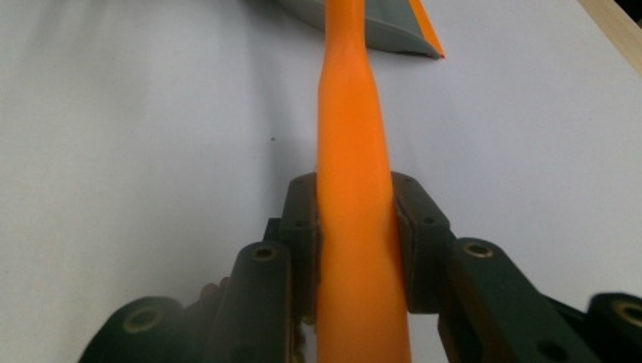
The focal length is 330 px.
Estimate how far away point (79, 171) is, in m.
0.160
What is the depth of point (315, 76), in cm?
21.8
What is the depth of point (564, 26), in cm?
29.6
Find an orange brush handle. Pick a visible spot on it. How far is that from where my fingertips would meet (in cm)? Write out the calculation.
Where the fingertips would meet: pixel (346, 205), depth ≈ 11.2 cm
Orange brush handle: pixel (362, 315), depth ≈ 7.2 cm
Forward = object depth - fingertip depth = 7.2 - 11.2 = -4.0 cm
Right of the fingertips ≈ 0.0 cm
Down from the fingertips ≈ 2.1 cm
Straight-line distance = √(forward² + right² + down²) = √((-4.0)² + 0.0² + 2.1²) = 4.5 cm
